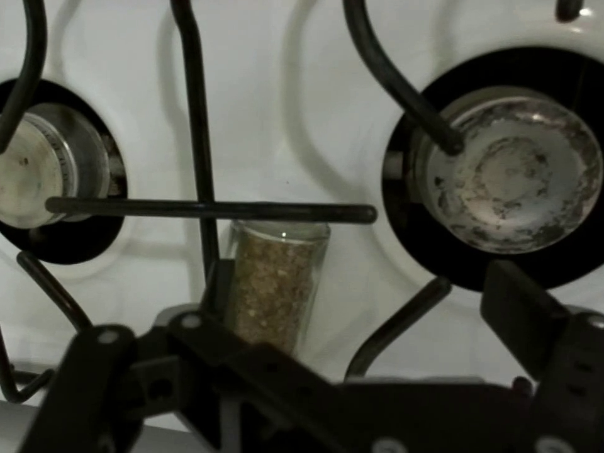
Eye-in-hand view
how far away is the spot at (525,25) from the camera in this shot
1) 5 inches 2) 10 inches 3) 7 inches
3
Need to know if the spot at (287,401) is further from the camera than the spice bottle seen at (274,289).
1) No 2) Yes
1
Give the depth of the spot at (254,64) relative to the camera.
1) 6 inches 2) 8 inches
2
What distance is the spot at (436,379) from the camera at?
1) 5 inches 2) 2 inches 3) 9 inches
3
